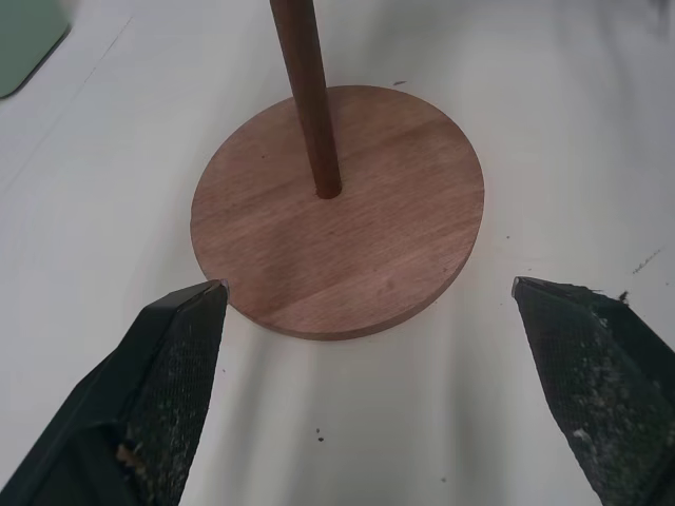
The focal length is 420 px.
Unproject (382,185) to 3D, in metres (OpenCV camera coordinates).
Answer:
(0.021, -0.033, 0.196)

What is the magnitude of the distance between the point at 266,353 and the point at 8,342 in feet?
0.454

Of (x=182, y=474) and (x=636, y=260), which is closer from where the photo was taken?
(x=182, y=474)

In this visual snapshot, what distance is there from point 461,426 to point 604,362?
0.304 feet

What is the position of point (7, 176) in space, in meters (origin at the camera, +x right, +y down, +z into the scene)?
(-0.215, -0.051, 0.267)

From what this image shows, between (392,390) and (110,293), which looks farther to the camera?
(110,293)

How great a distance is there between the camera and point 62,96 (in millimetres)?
295

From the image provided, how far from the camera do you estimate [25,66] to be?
30.8 cm

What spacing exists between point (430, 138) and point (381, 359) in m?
0.110

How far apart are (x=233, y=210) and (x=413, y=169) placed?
0.295 feet

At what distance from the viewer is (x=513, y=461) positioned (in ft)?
0.467

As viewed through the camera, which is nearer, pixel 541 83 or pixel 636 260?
pixel 636 260

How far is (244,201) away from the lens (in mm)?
207

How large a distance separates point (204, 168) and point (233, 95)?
56 mm

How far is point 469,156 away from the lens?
0.639 feet

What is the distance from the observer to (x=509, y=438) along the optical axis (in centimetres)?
14.6

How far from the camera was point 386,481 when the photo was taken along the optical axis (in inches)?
5.79

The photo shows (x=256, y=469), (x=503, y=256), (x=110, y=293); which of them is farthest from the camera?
(x=110, y=293)

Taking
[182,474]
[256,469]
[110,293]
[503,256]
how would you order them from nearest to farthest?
[182,474]
[256,469]
[503,256]
[110,293]

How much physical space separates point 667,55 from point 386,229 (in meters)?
0.178

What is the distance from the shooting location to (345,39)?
26.2cm

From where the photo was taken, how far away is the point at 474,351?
0.162m

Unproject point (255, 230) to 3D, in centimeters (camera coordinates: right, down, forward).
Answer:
(-3.9, -1.2, 19.8)
